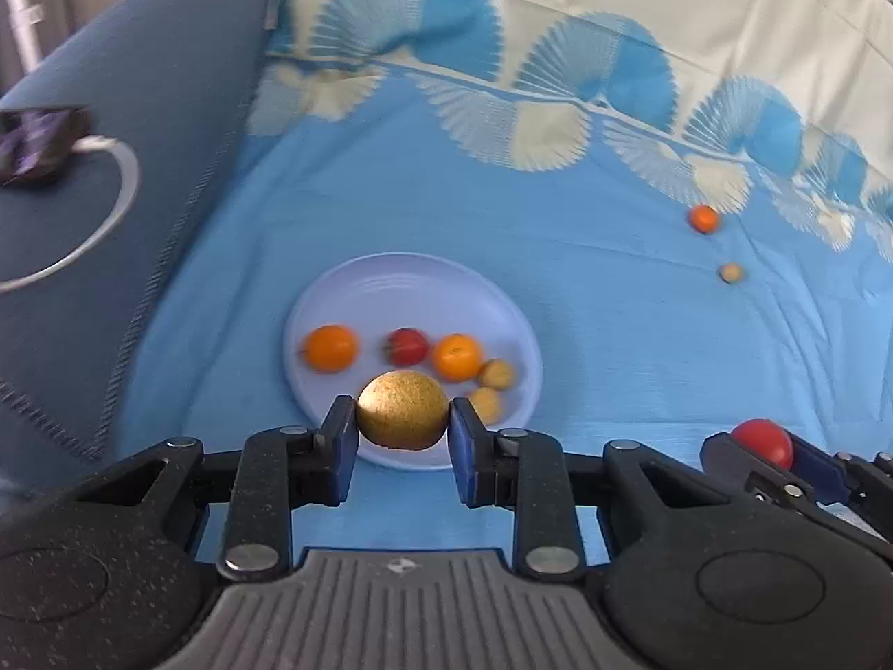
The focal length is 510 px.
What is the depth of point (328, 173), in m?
0.521
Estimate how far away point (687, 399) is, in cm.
41.6
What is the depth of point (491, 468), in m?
0.100
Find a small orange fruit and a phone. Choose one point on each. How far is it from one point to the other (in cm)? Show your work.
Small orange fruit: pixel (455, 358), depth ~ 37.5 cm
Phone: pixel (25, 147), depth ~ 25.0 cm
Difference across the image ~ 31.3 cm
Depth difference = 37.5 - 25.0 = 12.5 cm
Straight-line distance = sqrt(difference across the image**2 + depth difference**2) = sqrt(31.3**2 + 12.5**2) = 33.7 cm
